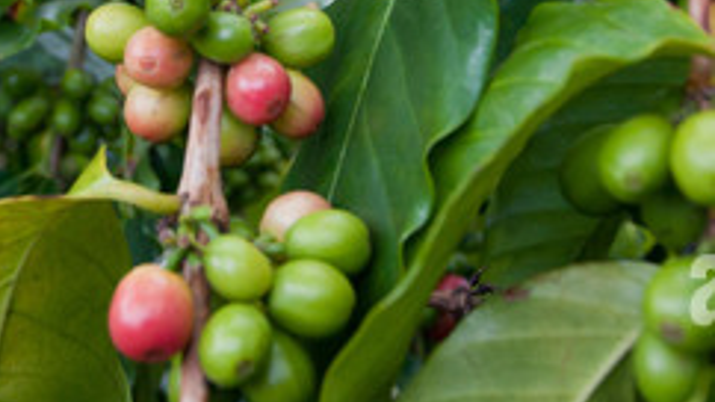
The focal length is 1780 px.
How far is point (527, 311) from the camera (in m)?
0.292
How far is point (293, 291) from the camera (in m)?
0.283
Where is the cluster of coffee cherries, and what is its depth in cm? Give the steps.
Position in the image: (252, 302)
Opposite edges: (131, 359), (370, 246)
Span in pixels = sqrt((370 - 131)**2 + (359 - 246)**2) = 264 px
Real span ~ 4.2 cm
Depth = focal length * real span / span in pixels = 1780 * 4.2 / 264 = 28.3 cm
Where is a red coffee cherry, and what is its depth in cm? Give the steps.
Position in the image: (152, 314)
Opposite edges: (146, 362), (158, 267)
Span in pixels = sqrt((158 - 146)**2 + (362 - 267)**2) = 96 px
Real span ~ 1.5 cm
Depth = focal length * real span / span in pixels = 1780 * 1.5 / 96 = 27.8 cm
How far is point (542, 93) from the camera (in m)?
0.283
